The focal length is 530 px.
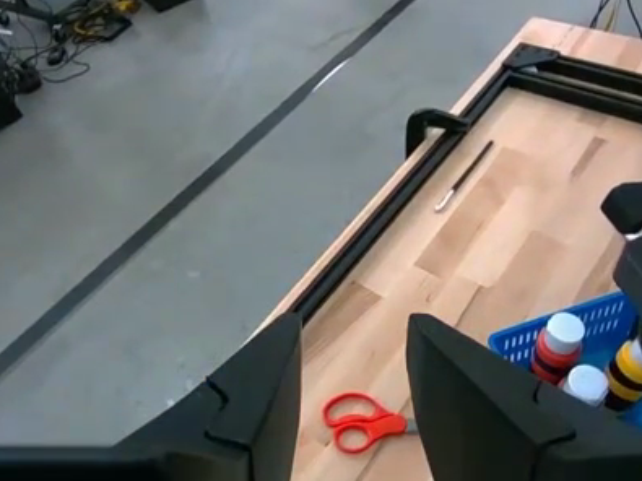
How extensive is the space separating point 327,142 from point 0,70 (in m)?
1.67

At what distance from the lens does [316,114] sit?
84.90 inches

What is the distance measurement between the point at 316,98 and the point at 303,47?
409mm

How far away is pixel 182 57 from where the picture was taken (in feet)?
8.54

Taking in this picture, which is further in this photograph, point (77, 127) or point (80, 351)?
point (77, 127)

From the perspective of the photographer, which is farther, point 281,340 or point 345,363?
point 345,363

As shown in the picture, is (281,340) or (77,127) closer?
(281,340)

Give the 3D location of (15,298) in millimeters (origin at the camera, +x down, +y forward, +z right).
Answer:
(201, 1796, -1066)

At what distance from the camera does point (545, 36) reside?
817 millimetres

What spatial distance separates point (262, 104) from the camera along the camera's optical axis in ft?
7.39

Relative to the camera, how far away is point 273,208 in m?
1.86

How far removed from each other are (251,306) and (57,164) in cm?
121.5

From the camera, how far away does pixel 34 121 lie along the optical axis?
96.60 inches

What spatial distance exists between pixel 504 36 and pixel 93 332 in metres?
2.03

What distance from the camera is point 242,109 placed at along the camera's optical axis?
225.6 cm

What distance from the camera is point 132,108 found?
7.865 ft

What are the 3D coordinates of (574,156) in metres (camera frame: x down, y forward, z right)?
(-0.104, 0.661, 0.315)

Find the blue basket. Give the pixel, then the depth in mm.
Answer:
[519, 340], 469 mm
